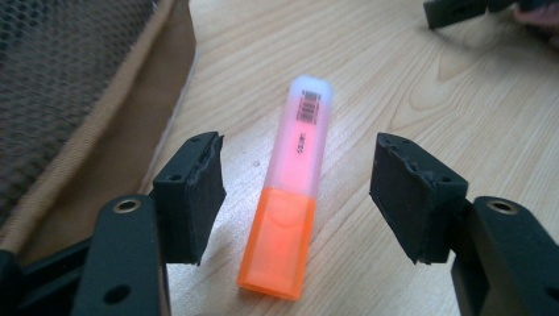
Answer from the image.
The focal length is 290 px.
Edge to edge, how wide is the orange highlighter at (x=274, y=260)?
About 0.024 m, judging by the image.

